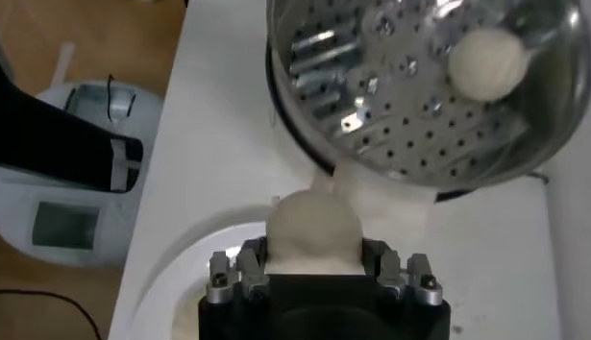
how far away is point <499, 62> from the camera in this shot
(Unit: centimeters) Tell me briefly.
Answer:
Looking through the camera, point <499, 62> is about 30.2 centimeters away.
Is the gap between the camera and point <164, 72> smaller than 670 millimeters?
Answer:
no
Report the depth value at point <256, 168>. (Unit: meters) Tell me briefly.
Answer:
Point <256, 168> is at a depth of 0.452 meters.
